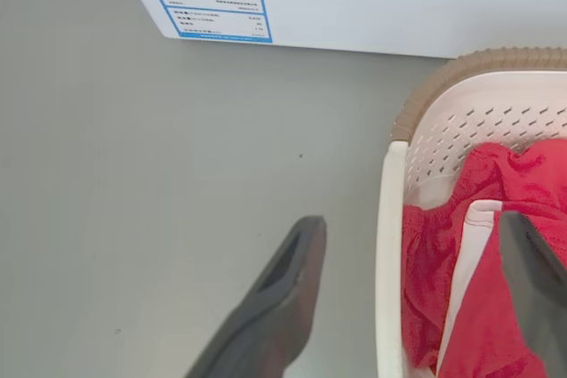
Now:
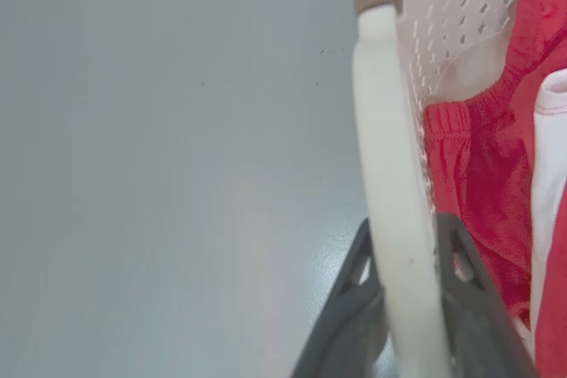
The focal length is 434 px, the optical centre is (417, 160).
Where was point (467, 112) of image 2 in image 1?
[423, 218]
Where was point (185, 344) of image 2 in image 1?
[177, 339]
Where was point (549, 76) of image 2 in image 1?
[476, 201]
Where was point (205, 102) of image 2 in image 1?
[255, 170]
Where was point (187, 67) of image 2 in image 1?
[251, 145]
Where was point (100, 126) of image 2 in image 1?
[176, 167]
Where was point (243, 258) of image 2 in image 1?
[245, 282]
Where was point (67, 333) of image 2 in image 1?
[87, 309]
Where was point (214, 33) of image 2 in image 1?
[276, 130]
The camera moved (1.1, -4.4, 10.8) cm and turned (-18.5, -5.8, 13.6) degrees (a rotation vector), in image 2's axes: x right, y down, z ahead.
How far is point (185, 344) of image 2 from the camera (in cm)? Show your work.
Match in image 1: (177, 339)
Lens distortion: small
Corrected for the turn = (177, 339) rotated by (18.5, 5.8, -13.6) degrees = (276, 226)
Shift in y = 226 - 344 = -118 px
Pixels from centre = 226 - 160 = 66 px
Depth = (focal length × move down - pixels from centre × move ahead) / shift = (434 × (-4.4) - 66 × 10.8) / (-118) = (-1909.6 - 712.8) / (-118) = -2622.4 / (-118) = 22.2 cm
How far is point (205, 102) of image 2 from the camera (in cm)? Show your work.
Match in image 1: (255, 170)
Lens distortion: small
Corrected for the turn = (255, 170) rotated by (18.5, 5.8, -13.6) degrees = (289, 63)
Shift in x = 289 - 205 = 84 px
Pixels from centre = 289 - 417 = -128 px
Depth = (focal length × move right - pixels from centre × move ahead) / shift = (434 × 1.1 - (-128) × 10.8) / 84 = (477.4 - (-1382.4)) / 84 = 1859.8 / 84 = 22.1 cm
